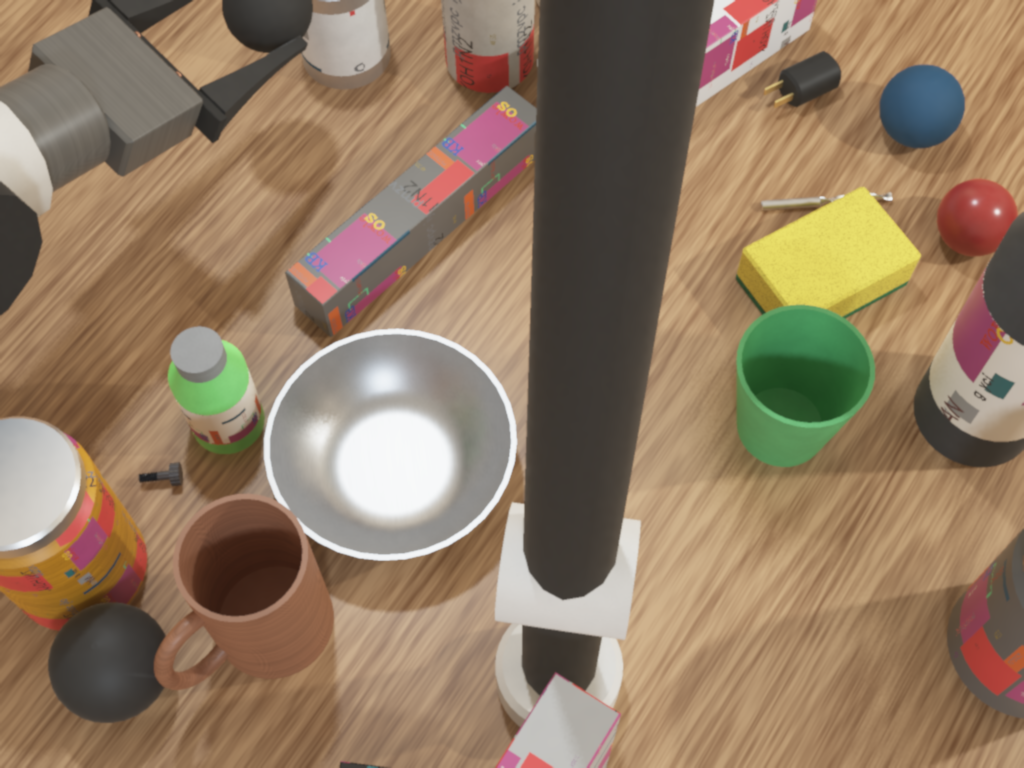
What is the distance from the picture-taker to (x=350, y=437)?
88.5cm

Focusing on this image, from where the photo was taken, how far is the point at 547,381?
1.539 feet

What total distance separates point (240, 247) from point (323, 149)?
95 mm

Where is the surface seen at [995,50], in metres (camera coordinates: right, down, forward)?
(0.351, -0.242, 1.023)

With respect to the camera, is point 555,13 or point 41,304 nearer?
point 555,13

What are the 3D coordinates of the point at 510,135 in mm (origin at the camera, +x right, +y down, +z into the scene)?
(-1, -166, 938)

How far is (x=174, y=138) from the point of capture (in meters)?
0.820

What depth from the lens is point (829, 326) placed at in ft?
2.745

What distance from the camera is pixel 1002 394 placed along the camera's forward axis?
31.23 inches

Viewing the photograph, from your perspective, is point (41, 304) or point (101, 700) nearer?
point (101, 700)

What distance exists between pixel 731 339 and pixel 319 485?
28.2cm

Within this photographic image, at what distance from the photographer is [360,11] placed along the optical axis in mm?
946

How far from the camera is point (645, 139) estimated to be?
353 millimetres

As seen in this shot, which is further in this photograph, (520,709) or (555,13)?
(520,709)

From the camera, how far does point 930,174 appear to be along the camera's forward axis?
0.976 metres

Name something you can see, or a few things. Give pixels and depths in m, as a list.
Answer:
- charger (807, 80): 0.981 m
- mug (242, 579): 0.845 m

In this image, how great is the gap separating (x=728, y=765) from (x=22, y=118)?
1.719ft

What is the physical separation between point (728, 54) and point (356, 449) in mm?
376
